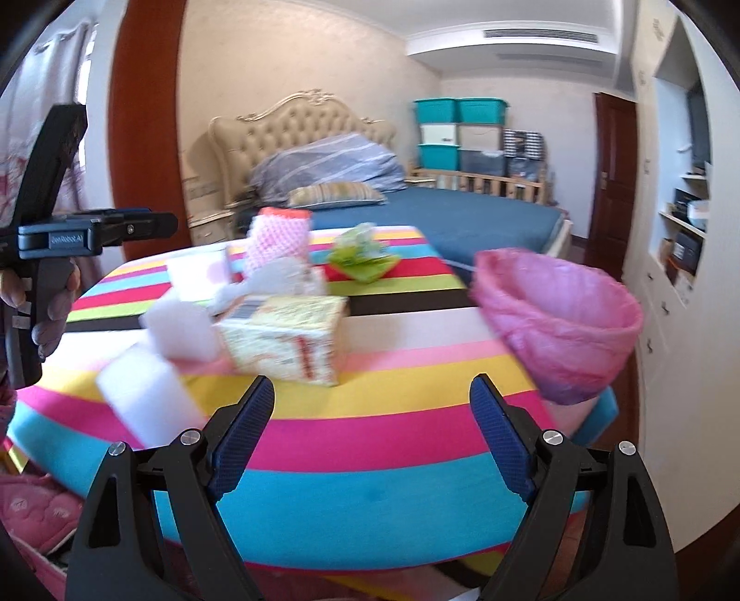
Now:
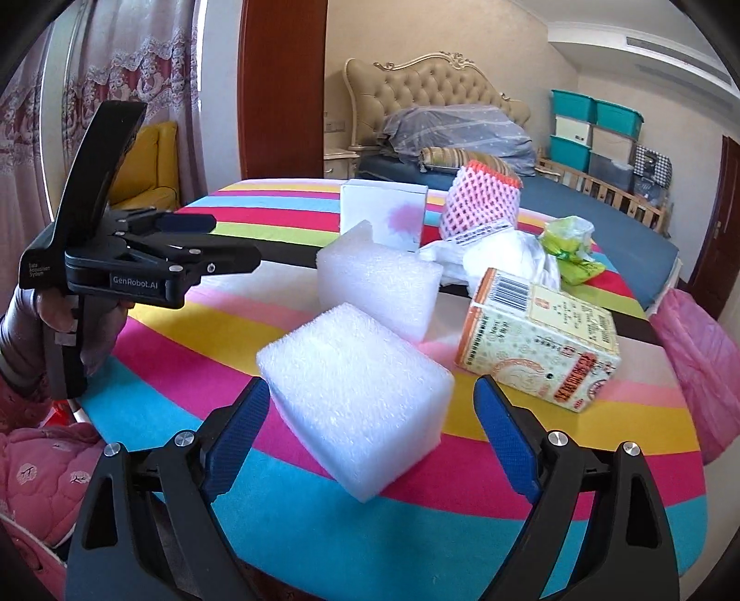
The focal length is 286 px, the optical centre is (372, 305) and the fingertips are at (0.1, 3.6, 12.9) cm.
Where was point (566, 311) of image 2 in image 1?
[288, 309]
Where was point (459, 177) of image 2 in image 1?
[257, 224]
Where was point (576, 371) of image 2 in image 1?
[304, 352]
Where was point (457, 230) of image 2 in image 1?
[256, 269]
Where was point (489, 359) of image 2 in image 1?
[243, 361]
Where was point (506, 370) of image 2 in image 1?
[259, 365]
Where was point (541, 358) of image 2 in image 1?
[271, 350]
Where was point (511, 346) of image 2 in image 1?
[247, 346]
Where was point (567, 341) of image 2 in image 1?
[276, 332]
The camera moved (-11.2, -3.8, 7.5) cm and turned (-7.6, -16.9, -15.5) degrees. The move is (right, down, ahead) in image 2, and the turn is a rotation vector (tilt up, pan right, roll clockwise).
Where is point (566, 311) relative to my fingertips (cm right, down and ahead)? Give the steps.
Match in image 1: (288, 309)
Lens distortion: too large to triangulate
Estimated depth ≈ 14.3 cm
Right of the camera ≈ 11.7 cm
Down from the camera ≈ 0.4 cm
From the fingertips = (right, down, depth) − fingertips = (11.7, 0.4, 14.3) − (0.1, 3.6, 12.9) = (11.6, -3.2, 1.4) cm
Is that point where the fingertips would close? no
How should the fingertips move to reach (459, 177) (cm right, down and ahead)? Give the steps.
Match in image 1: (257, 224)
Lens distortion: too large to triangulate
Estimated depth ≈ 28.9 cm
Right of the camera ≈ 9.9 cm
Down from the camera ≈ -14.5 cm
From the fingertips = (right, down, depth) − fingertips = (9.9, -14.5, 28.9) − (0.1, 3.6, 12.9) = (9.8, -18.1, 16.0) cm
Is that point where the fingertips would close? no
